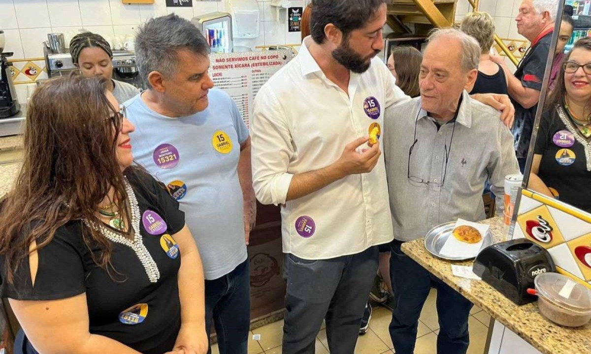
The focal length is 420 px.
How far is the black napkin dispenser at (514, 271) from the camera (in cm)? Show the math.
Opposite edges: (475, 257), (537, 299)
Physical size: about 21.5 cm
Apparent size = sqrt((537 - 475)^2 + (299 - 257)^2) = 75 px
Distance from the camera = focal length * physical size / apparent size = 420 * 21.5 / 75 = 120.4 cm
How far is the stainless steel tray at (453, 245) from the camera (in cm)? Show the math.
Opposite edges: (426, 249), (490, 230)
Physical size: about 23.9 cm
Apparent size = sqrt((490 - 426)^2 + (249 - 230)^2) = 67 px
Distance from the camera = focal length * physical size / apparent size = 420 * 23.9 / 67 = 149.8 cm
